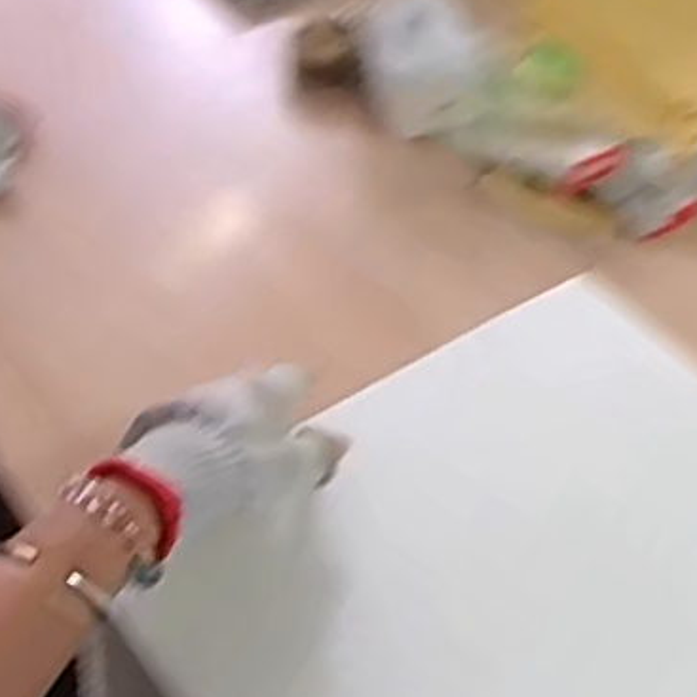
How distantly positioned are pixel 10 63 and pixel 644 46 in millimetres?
851

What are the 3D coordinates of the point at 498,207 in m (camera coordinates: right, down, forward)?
(0.136, -0.128, 1.016)

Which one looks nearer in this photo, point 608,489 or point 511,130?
point 608,489

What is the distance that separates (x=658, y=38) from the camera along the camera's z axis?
1.191 m

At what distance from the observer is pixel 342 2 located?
1.206 meters

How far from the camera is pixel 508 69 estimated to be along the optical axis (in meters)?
1.110

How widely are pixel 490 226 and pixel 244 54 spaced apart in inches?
13.46

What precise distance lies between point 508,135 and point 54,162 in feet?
1.393

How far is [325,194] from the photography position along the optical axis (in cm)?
100.7

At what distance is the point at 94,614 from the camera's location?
0.474 meters

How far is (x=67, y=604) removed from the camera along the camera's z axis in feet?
1.528

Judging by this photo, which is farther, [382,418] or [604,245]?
[604,245]

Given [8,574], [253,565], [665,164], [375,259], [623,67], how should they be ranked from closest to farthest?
1. [8,574]
2. [253,565]
3. [375,259]
4. [665,164]
5. [623,67]

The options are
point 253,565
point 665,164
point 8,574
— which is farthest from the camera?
point 665,164

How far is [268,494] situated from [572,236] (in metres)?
0.572

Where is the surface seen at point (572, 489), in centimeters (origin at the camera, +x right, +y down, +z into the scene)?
(12.8, 8.0, 64.0)

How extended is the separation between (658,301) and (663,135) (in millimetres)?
214

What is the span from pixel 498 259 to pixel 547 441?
34.8 cm

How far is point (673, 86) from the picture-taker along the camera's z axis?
3.759 ft

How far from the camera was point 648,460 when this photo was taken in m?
0.645

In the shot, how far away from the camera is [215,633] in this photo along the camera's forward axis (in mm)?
562

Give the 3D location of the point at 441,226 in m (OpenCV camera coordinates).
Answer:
(0.082, -0.108, 0.989)
